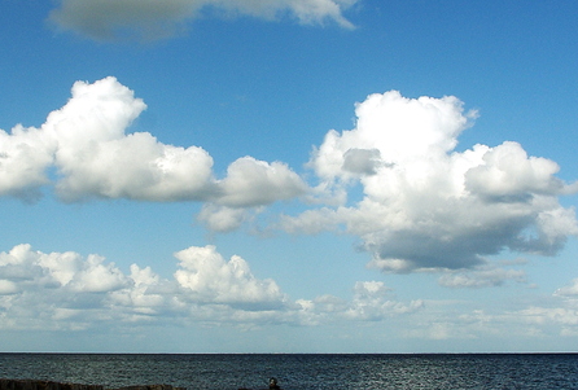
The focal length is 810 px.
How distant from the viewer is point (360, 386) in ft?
156

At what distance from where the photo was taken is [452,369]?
79.3 metres

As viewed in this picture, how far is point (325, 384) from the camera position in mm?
50784

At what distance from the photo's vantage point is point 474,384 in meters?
51.5

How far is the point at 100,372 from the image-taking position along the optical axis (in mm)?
69858

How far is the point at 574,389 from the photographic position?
45674 millimetres

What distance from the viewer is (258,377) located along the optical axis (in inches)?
2408
